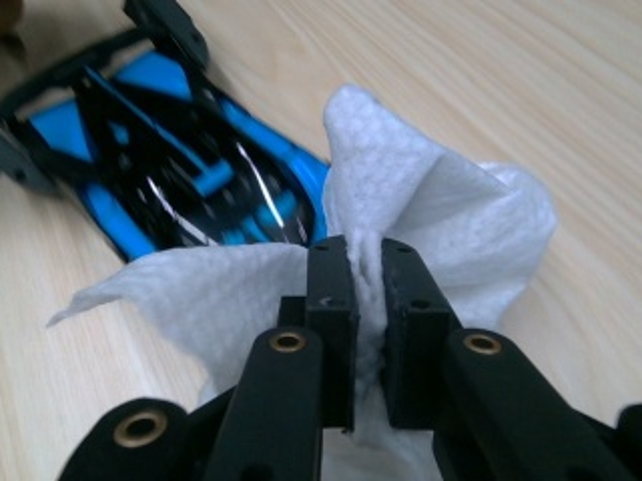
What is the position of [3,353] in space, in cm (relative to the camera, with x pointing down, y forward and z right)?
(3.5, 13.1, -9.7)

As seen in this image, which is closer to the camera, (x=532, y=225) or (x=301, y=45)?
(x=532, y=225)

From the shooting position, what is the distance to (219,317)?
0.086 m

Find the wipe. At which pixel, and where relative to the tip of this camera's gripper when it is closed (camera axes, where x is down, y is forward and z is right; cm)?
(432, 201), offset (-1.6, -0.8, 1.9)

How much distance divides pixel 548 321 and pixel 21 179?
0.177 metres

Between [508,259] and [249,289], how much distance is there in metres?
0.062

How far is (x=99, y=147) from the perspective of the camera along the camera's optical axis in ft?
0.484

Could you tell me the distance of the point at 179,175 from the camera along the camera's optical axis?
0.146m

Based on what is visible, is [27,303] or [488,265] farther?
[27,303]

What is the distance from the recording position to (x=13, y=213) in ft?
0.524

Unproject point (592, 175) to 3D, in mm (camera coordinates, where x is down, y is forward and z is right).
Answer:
(-24, 160, 99)

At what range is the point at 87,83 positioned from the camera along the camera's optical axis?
0.156 m

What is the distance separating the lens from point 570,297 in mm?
135

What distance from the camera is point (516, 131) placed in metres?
0.173

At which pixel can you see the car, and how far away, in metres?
[171, 169], 0.147 metres

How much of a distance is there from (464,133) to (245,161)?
0.288ft

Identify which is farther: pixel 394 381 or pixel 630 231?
pixel 630 231

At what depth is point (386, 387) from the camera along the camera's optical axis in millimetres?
79

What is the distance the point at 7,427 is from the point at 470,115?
0.191 meters
